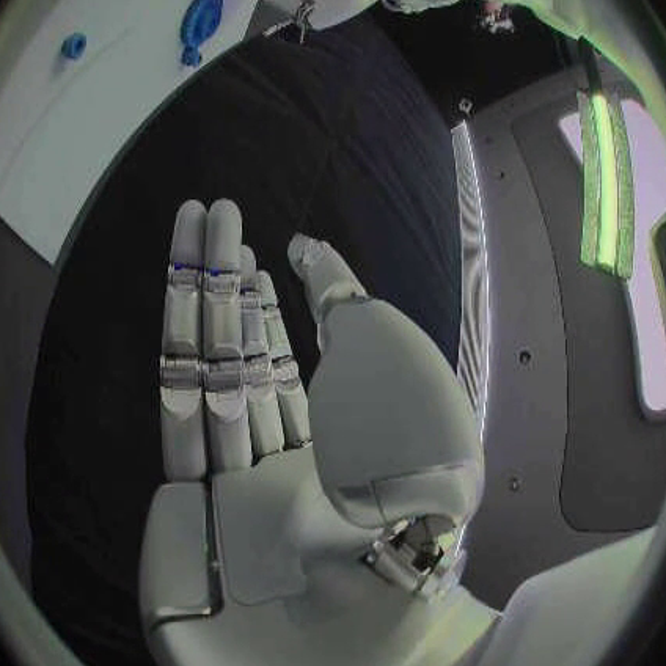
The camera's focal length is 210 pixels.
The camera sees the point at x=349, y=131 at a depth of 86 cm.
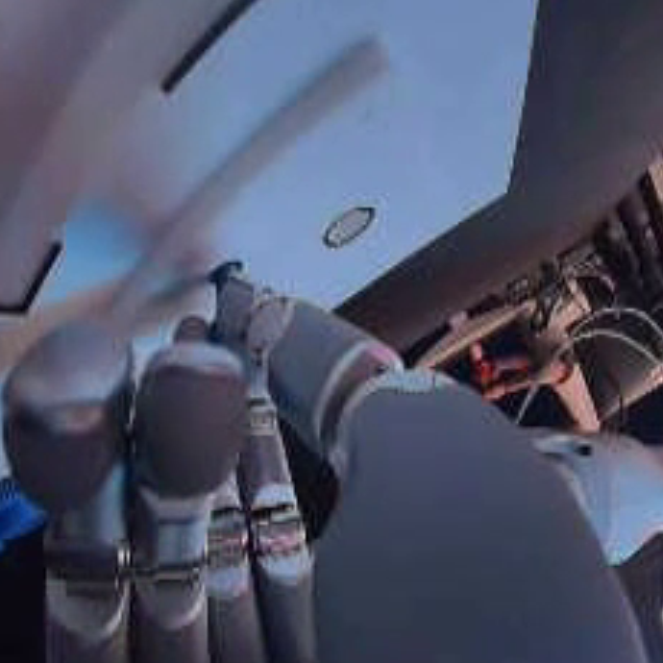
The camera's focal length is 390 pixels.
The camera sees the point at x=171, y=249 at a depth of 11 cm.
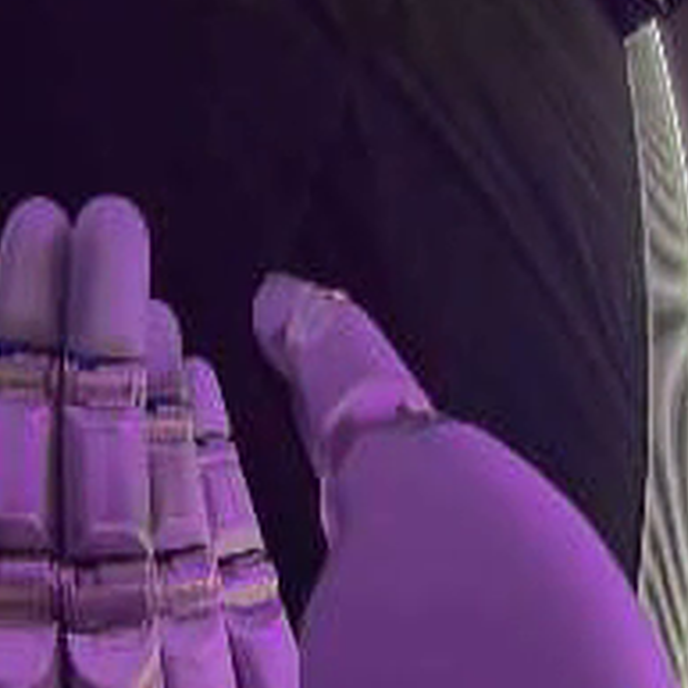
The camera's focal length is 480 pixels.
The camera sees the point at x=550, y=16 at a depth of 178 cm.
